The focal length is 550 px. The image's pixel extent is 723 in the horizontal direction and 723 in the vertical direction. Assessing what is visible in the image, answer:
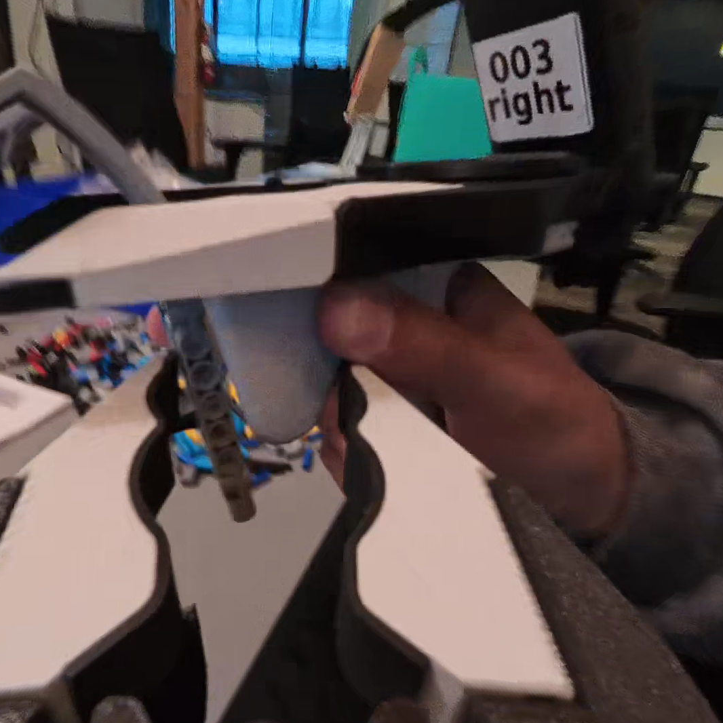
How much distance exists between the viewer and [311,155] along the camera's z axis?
3.67m

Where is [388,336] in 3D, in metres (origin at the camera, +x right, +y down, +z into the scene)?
(0.004, -0.005, 0.129)

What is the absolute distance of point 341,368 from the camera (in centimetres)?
13.7

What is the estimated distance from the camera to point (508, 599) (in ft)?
0.24

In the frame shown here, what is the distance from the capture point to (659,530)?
194 millimetres

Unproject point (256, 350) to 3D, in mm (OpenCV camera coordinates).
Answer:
(-25, -2, 120)

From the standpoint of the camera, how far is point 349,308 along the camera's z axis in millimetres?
124

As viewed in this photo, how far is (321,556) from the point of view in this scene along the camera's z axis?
0.916 ft

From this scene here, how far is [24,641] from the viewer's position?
0.186 ft

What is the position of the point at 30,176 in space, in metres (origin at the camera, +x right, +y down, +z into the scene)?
(-0.516, -0.283, 0.793)

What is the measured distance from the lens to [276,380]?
0.12 m

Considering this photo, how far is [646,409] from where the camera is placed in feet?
0.69
